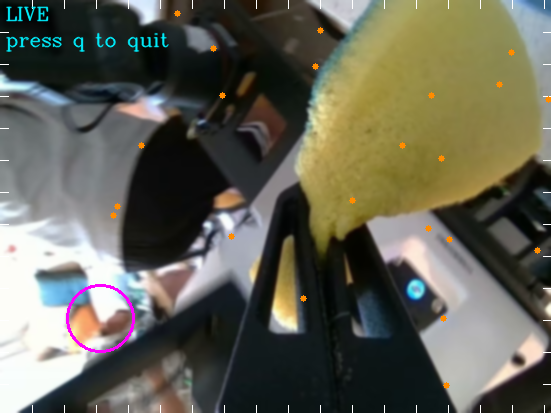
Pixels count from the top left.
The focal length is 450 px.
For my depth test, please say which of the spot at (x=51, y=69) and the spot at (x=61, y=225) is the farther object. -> the spot at (x=61, y=225)
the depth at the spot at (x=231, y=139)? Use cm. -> ~51.9 cm
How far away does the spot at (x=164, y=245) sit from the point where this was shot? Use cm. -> ~108.2 cm
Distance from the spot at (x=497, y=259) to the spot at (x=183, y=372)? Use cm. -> ~33.3 cm
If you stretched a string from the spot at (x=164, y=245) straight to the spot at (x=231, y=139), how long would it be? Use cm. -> ~62.8 cm
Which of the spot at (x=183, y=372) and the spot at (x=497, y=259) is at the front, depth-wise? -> the spot at (x=183, y=372)
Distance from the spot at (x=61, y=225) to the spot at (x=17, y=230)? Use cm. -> ~13.4 cm
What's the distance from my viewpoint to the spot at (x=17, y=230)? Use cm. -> ~105.5 cm
